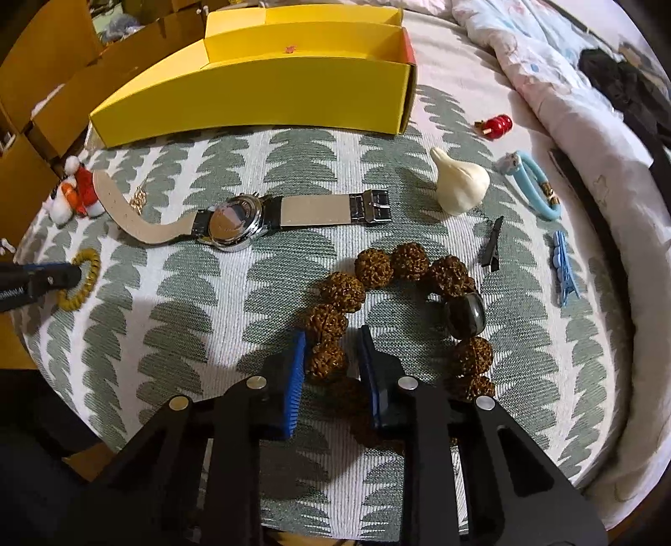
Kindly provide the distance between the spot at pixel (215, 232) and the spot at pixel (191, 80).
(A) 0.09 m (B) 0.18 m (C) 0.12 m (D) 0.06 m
(C) 0.12 m
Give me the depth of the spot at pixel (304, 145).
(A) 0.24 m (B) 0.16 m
(B) 0.16 m
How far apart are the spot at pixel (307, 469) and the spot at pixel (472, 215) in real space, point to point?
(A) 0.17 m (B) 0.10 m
(A) 0.17 m
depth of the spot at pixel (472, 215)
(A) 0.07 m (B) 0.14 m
(B) 0.14 m
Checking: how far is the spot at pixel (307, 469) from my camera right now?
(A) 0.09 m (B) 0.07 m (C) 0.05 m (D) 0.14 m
(A) 0.09 m
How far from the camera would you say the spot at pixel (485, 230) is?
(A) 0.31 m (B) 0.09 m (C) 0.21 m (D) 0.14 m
(D) 0.14 m
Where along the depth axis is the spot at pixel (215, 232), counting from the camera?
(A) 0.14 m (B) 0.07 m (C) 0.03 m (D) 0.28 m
(A) 0.14 m
